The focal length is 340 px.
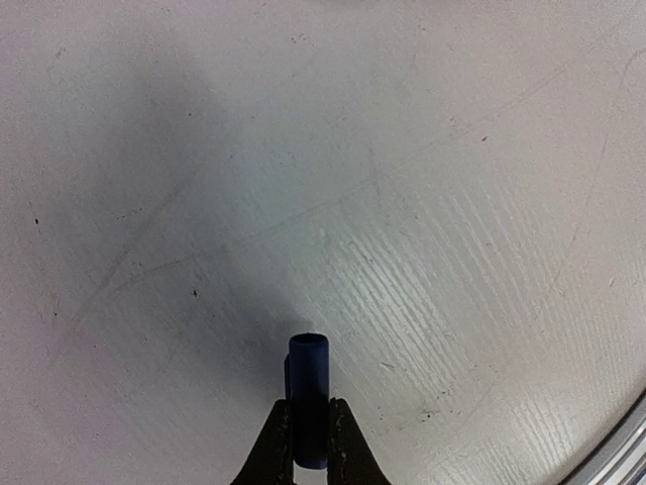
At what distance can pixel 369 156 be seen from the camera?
10.2cm

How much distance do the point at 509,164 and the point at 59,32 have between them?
0.174 m

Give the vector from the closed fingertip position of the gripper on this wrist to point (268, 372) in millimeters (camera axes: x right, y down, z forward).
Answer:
(-15, -9, 9)

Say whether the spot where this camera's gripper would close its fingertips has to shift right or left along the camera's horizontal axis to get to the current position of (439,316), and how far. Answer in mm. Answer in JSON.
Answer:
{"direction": "right", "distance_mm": 41}

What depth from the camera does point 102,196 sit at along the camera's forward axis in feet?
0.311

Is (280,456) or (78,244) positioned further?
(78,244)

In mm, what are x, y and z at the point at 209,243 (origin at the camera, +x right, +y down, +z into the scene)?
(-31, 2, 99)

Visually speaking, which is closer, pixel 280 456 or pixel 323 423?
pixel 280 456

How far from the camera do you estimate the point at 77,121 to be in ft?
0.303

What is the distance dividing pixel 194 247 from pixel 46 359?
7.6 cm

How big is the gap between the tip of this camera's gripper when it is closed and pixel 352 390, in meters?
0.017

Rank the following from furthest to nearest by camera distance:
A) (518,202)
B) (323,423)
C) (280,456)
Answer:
(518,202)
(323,423)
(280,456)

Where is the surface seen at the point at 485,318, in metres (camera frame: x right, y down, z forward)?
(0.060, 0.029, 0.108)

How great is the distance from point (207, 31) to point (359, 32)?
0.164ft

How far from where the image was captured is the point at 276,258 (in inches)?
3.97

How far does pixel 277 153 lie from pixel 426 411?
10.2 centimetres

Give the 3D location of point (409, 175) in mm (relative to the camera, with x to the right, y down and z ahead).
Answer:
(29, -19, 103)

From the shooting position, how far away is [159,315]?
0.323 ft

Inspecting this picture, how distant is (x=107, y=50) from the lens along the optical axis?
0.092 m

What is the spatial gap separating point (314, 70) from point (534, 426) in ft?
0.549

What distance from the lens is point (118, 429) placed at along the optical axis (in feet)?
0.324

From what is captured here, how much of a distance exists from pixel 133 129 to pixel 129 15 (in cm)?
4.5

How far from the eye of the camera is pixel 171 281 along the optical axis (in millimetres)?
98

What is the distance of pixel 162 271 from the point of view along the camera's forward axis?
98 mm

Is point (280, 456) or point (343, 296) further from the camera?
point (343, 296)

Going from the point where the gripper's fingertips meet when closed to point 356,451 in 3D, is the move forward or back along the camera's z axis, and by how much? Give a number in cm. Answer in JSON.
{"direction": "back", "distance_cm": 2.8}

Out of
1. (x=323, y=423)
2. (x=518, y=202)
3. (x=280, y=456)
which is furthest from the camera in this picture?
(x=518, y=202)
